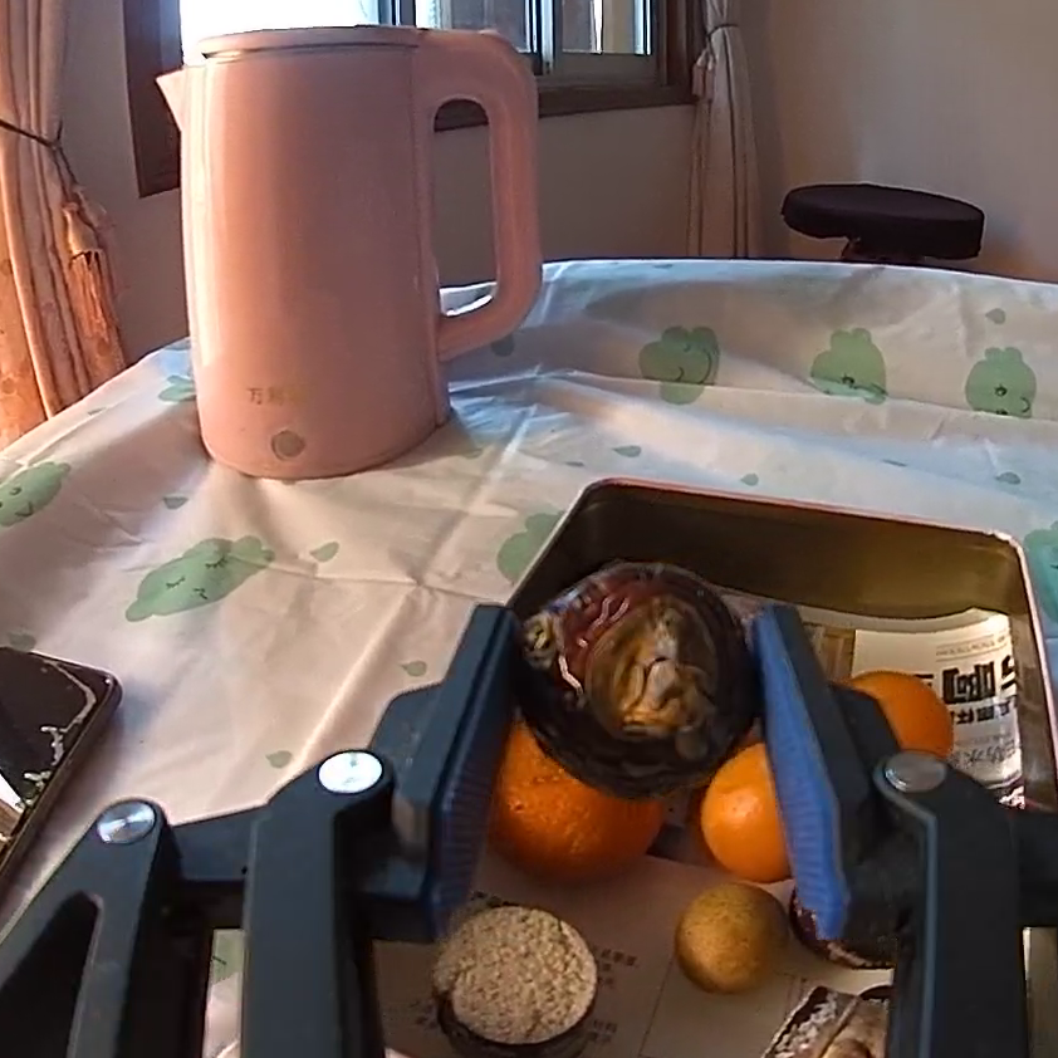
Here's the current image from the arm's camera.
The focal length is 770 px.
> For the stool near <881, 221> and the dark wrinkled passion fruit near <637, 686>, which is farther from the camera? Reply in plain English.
For the stool near <881, 221> versus the dark wrinkled passion fruit near <637, 686>, the deeper object is the stool.
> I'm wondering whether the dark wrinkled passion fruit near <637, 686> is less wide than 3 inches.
Yes
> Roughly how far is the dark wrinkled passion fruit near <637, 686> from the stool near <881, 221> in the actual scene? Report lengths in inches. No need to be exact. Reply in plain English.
The Euclidean distance from the dark wrinkled passion fruit near <637, 686> to the stool near <881, 221> measures 81 inches.
